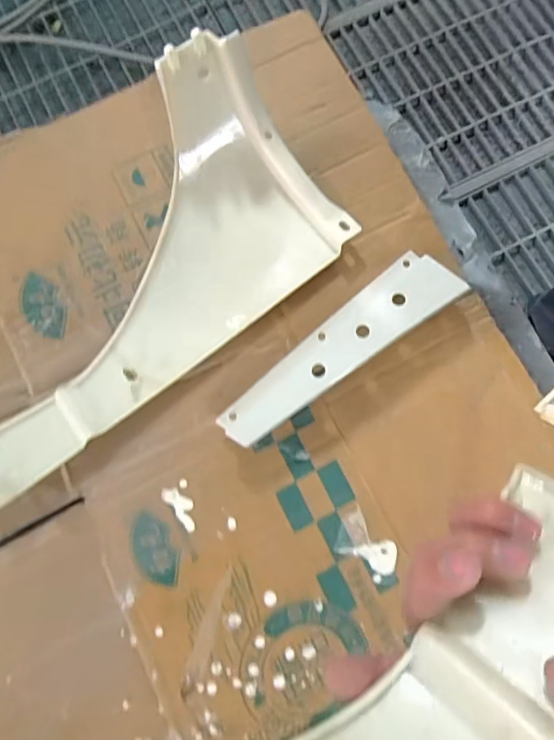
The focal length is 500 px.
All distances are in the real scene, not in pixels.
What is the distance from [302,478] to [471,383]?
7.05 inches

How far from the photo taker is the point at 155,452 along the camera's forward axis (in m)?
0.475

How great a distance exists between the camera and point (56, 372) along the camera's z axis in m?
0.484

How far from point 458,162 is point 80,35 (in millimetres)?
1003

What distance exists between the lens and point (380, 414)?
46.7 centimetres

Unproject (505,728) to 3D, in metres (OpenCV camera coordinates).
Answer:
(0.080, 0.124, 0.182)

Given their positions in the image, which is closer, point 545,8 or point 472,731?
point 472,731

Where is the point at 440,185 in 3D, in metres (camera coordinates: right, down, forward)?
(0.165, -0.186, 0.482)

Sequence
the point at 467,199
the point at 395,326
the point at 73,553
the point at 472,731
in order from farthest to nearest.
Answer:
the point at 467,199 > the point at 73,553 > the point at 395,326 > the point at 472,731

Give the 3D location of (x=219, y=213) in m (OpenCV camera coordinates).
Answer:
(-0.055, -0.152, 0.476)

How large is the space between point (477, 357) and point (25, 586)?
0.453m

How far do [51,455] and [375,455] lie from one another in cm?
28.4

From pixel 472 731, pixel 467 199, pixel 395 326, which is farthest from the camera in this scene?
pixel 467 199

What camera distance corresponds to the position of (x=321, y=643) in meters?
0.448

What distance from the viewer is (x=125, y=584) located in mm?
465

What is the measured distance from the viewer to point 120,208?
488mm

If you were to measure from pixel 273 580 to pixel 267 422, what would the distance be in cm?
13.9

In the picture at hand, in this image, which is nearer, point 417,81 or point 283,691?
point 283,691

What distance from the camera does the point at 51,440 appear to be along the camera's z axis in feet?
1.501

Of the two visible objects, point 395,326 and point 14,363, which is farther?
point 14,363

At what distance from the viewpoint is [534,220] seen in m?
1.096

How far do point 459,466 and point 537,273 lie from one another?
32.04 inches

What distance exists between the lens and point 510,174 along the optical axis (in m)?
1.103
